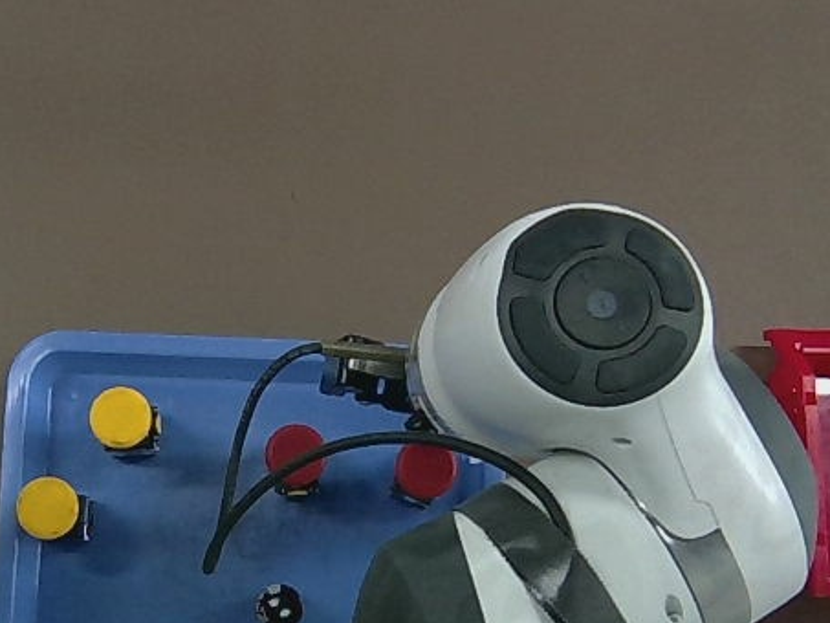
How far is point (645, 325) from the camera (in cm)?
42.0
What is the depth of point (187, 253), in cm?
87.9
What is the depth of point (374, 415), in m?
0.86
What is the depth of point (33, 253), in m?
0.88
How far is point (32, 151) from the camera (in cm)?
88.6
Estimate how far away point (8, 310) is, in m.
0.88
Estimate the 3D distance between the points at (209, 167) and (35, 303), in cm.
15.5
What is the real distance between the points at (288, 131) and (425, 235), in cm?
12.2
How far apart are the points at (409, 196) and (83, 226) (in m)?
0.23
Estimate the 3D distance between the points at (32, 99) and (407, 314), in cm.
30.6
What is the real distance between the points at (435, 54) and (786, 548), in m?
0.55
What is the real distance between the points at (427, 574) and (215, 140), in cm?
51.4
